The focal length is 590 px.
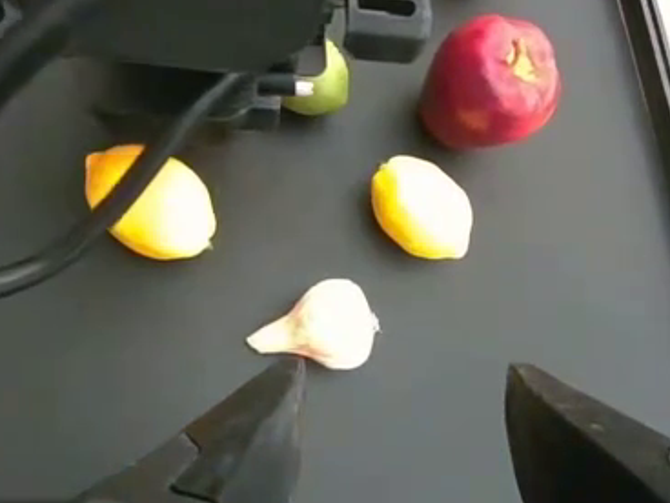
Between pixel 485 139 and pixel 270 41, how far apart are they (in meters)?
0.253

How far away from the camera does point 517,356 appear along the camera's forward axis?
14.82 inches

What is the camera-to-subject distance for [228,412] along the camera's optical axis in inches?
3.13

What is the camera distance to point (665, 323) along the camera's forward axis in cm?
42.3

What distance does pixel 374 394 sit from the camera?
1.113 ft

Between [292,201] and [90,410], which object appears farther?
[292,201]

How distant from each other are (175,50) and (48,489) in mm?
242

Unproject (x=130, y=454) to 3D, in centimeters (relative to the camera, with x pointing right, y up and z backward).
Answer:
(-10.2, -10.1, -29.1)

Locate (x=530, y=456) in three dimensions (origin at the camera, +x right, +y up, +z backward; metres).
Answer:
(0.031, -0.032, -0.090)

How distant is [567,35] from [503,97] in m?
0.184

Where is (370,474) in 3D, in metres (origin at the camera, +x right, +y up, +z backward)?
(0.020, -0.126, -0.325)

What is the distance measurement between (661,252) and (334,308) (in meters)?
0.285

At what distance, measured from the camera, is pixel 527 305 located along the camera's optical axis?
389mm

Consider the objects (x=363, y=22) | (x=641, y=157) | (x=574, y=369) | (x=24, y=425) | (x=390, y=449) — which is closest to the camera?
(x=363, y=22)

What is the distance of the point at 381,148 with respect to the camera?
385mm

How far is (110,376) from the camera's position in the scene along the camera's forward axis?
0.977ft

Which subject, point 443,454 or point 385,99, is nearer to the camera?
point 443,454

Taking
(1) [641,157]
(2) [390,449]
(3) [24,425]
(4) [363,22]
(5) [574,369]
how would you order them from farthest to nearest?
1. (1) [641,157]
2. (5) [574,369]
3. (2) [390,449]
4. (3) [24,425]
5. (4) [363,22]

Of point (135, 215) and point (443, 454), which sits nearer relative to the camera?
point (135, 215)

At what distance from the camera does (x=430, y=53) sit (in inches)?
16.51

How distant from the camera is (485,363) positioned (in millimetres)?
368

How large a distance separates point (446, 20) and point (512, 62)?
0.118 meters

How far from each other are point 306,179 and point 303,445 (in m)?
0.156
